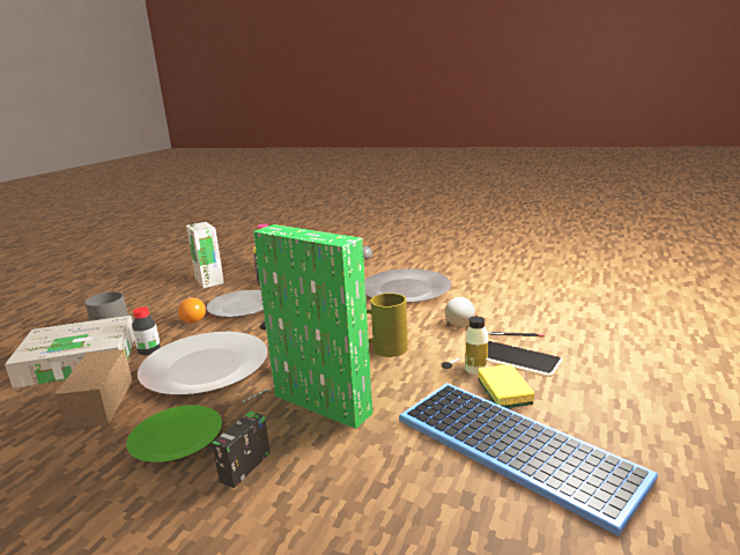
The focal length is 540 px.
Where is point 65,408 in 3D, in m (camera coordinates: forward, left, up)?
(0.914, 0.517, -0.223)

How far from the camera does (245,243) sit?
6.359 ft

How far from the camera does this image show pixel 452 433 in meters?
0.84

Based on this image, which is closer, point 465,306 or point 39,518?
point 39,518

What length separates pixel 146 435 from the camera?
88.6cm

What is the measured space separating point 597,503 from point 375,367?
485 millimetres

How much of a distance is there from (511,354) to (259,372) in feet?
1.65

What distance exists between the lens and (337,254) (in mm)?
787

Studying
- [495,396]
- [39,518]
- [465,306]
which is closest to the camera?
[39,518]

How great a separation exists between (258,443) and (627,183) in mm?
2302

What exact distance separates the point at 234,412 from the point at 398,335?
0.35 meters

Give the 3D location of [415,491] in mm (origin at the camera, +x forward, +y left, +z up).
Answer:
(748, -63, -297)

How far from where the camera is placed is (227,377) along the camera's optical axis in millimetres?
1051

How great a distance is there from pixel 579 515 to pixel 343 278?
0.44 meters

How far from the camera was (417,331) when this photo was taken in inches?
47.64

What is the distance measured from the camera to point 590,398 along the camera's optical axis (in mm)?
935

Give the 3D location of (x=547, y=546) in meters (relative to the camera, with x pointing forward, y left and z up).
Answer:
(0.653, -0.214, -0.324)

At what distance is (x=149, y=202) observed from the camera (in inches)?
106.61

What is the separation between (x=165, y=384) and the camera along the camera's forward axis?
3.384 feet

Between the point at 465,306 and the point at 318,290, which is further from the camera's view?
the point at 465,306

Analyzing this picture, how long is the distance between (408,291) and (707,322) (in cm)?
67.6

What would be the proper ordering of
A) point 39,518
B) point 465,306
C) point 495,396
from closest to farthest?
1. point 39,518
2. point 495,396
3. point 465,306
